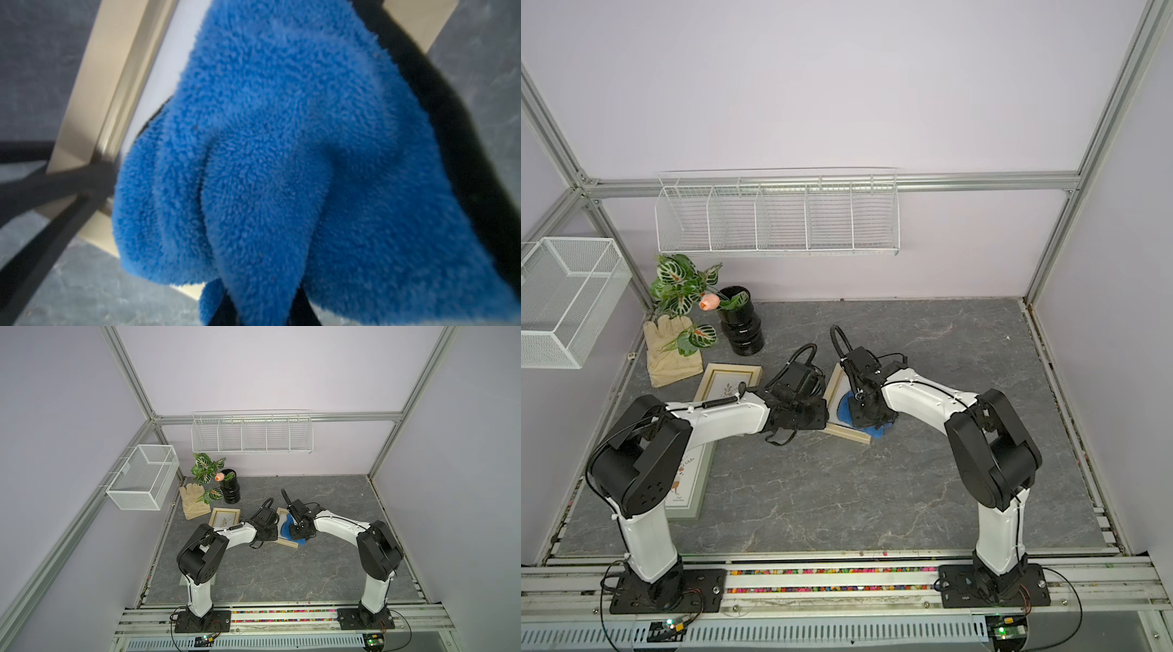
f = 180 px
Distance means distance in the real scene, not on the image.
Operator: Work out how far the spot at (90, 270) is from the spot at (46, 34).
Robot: around 5.9 inches
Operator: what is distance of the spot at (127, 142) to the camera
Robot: around 4.4 inches
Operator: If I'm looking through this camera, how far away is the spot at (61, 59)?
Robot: around 4.4 inches
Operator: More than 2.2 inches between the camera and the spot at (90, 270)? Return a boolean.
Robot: true
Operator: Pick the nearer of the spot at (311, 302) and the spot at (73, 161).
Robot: the spot at (311, 302)
